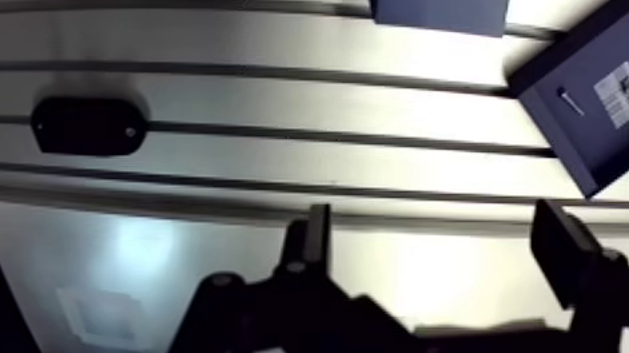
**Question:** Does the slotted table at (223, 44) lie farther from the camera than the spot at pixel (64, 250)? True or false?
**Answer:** False

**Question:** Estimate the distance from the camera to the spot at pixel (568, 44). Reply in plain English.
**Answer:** In this image, the depth of the spot at pixel (568, 44) is roughly 324 mm.

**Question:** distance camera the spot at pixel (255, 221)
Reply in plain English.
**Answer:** The spot at pixel (255, 221) sits 427 mm from the camera.

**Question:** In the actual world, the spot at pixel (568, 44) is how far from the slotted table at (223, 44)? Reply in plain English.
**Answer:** The vector from the spot at pixel (568, 44) to the slotted table at (223, 44) has a length of 246 mm.

